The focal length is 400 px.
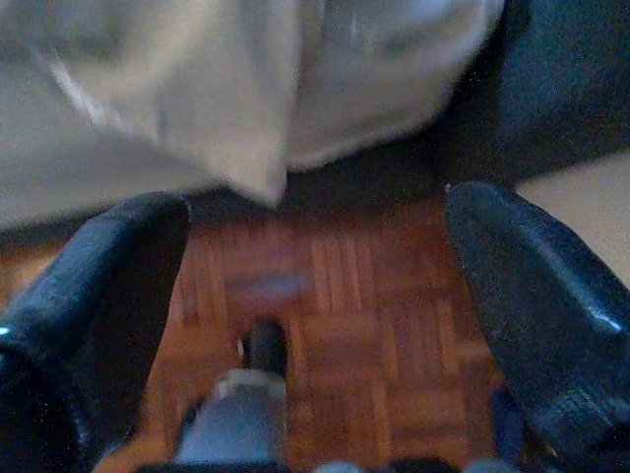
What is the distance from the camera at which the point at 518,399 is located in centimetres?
7.4

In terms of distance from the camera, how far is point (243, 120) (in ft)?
0.761

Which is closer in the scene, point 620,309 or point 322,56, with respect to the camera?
point 620,309

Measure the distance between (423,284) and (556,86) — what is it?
0.506 m

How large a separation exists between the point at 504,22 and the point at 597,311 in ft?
0.888

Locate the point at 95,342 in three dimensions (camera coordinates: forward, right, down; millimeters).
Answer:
(60, -33, 17)

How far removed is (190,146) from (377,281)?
1.715ft

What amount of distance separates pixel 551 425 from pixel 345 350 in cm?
66.7

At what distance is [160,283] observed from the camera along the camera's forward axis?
0.283 ft

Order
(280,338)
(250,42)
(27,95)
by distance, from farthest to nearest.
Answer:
1. (280,338)
2. (27,95)
3. (250,42)

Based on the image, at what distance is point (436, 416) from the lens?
70.1cm

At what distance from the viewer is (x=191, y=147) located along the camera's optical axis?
24.7 cm

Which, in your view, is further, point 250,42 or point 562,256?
point 250,42

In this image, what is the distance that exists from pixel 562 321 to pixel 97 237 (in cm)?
7.8

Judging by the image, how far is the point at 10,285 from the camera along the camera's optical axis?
641mm

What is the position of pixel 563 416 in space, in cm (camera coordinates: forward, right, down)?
(6.4, 4.0, 3.0)

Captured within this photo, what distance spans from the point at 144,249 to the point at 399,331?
0.683 meters

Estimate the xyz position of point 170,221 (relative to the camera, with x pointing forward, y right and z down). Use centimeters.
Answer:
(8.9, -3.2, -0.3)

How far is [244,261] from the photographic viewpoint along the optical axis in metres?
0.716

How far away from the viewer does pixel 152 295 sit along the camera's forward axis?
0.081m

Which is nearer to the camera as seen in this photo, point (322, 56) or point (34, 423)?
point (34, 423)

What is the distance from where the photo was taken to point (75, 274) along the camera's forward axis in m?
0.061

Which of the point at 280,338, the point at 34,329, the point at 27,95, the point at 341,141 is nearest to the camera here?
the point at 34,329
